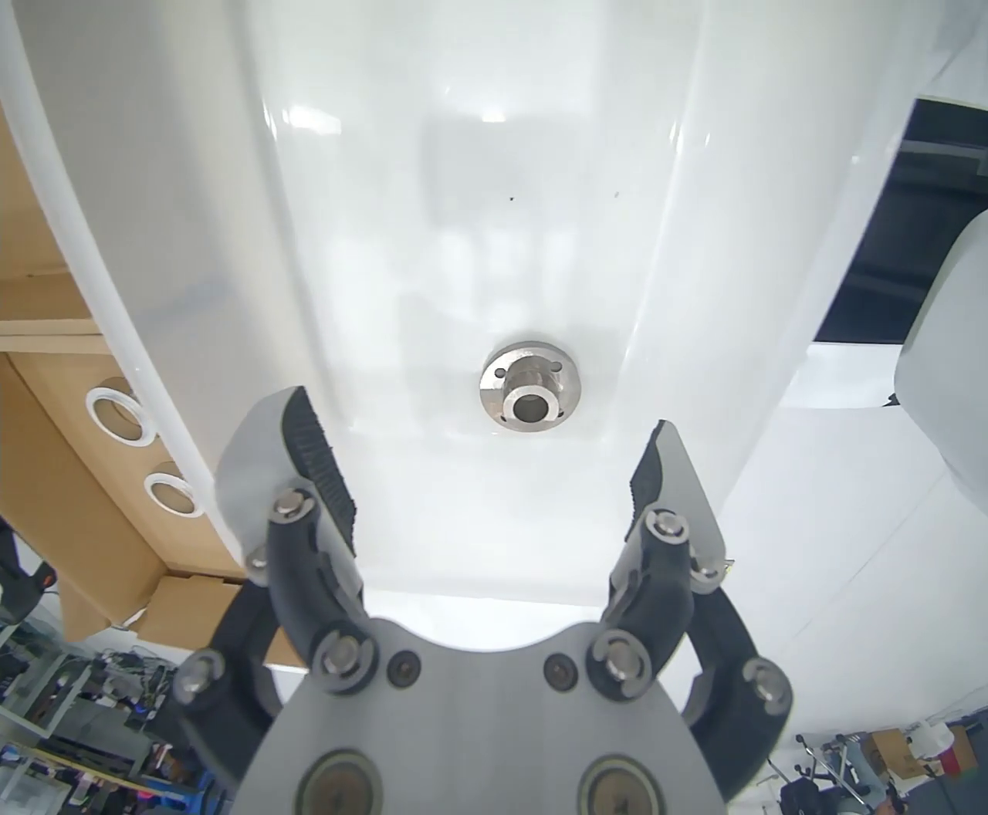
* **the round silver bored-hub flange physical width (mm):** 54
